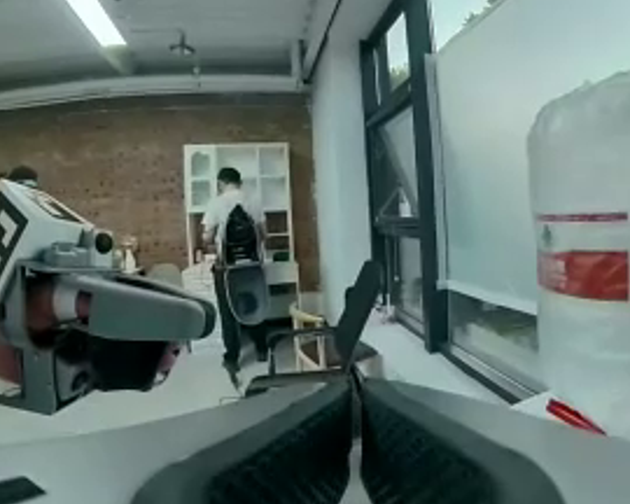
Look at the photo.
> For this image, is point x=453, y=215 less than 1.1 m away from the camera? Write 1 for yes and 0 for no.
0
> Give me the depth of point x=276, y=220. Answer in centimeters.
345.5 cm
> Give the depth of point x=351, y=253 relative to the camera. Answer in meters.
2.765 m
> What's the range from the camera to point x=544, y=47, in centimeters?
91.7 cm
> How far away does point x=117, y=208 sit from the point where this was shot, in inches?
131.2 in
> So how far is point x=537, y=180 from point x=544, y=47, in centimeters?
91.2 cm
